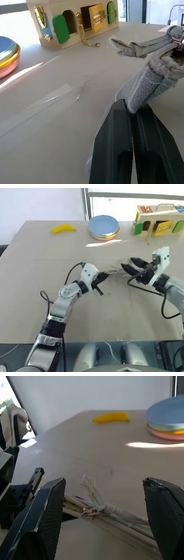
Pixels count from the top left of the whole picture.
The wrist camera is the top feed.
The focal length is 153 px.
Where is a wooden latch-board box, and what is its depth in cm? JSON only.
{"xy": [73, 19], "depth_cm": 45.0}
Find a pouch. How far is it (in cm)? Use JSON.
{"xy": [160, 72], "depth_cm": 6.2}
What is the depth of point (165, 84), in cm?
6.5
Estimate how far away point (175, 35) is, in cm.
8.1
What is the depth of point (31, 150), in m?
0.161
